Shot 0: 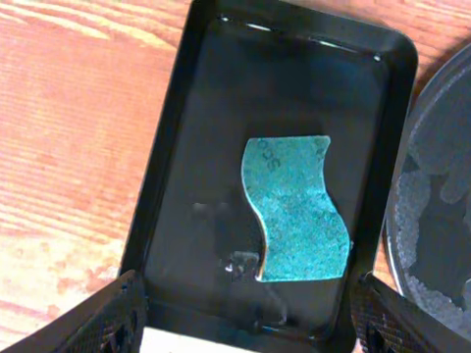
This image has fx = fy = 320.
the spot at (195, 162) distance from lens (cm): 28.1
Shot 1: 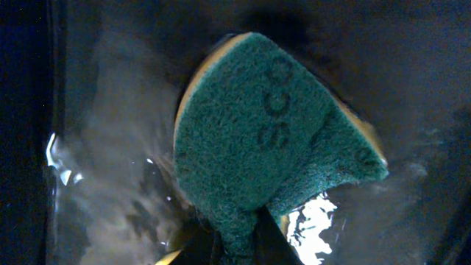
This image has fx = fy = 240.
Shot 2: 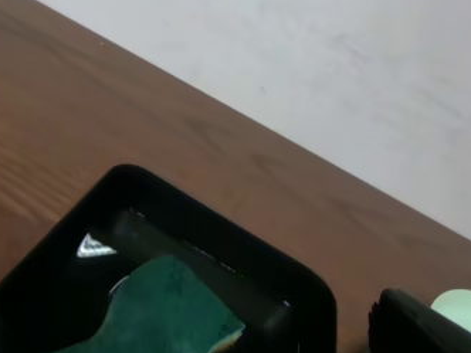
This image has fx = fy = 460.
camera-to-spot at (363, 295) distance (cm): 44.2
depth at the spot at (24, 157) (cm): 34.7
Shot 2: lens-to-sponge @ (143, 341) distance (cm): 24.7
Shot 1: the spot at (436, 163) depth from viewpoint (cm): 9.6
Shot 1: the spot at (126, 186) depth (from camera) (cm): 10.3
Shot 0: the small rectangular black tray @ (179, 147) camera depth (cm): 28.2
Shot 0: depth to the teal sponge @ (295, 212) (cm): 26.4
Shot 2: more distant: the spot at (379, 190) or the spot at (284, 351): spot at (379, 190)
